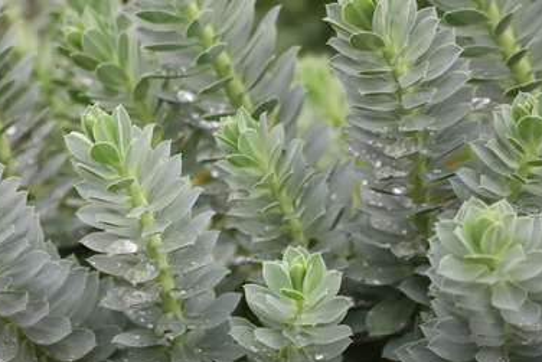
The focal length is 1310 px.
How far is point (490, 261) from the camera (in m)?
0.62
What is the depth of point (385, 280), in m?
0.75
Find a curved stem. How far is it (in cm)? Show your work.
Position in the image: (156, 253)
Edge pixels: (130, 173), (179, 318)
Apparent size = √((179 - 130)² + (318 - 173)²) = 153 px
Actual size ≈ 8.1 cm
Distance from the camera = focal length · actual size / apparent size = 1310 · 8.1 / 153 = 69.4 cm
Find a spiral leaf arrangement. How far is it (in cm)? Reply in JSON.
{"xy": [150, 266], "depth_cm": 68.0}
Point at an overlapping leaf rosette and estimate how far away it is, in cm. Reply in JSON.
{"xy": [299, 330], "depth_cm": 65.2}
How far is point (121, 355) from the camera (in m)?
0.73
